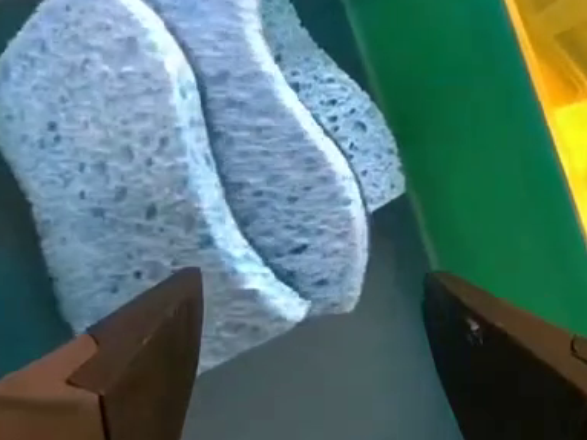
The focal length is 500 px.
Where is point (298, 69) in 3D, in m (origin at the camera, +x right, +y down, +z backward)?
(0.001, -0.047, -0.155)

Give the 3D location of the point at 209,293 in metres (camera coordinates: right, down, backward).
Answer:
(-0.022, 0.019, -0.132)

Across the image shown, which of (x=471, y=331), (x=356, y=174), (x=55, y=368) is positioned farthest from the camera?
(x=356, y=174)

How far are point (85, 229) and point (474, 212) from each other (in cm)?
13.8

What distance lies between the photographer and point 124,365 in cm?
6.4

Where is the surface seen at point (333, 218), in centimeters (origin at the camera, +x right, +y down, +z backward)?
(1.1, -0.1, -14.5)

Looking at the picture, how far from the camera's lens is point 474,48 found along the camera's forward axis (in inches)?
6.65

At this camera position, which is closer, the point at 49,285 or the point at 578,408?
the point at 578,408

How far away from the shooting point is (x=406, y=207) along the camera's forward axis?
0.211m

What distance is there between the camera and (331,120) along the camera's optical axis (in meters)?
0.157

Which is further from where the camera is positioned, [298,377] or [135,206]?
[298,377]

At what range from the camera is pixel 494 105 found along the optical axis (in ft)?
0.555

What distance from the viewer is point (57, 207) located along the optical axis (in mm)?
139

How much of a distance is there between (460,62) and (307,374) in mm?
125

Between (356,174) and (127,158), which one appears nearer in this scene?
(127,158)

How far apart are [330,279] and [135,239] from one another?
0.056 meters

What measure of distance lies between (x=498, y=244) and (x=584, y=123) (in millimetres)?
110

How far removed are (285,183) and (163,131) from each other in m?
0.037

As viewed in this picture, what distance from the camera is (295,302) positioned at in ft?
0.444

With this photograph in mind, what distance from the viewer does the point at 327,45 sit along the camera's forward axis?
0.207 metres

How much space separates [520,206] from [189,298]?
128 mm

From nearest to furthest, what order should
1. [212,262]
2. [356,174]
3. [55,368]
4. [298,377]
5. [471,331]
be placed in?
[55,368]
[471,331]
[212,262]
[356,174]
[298,377]

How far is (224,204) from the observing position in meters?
0.137
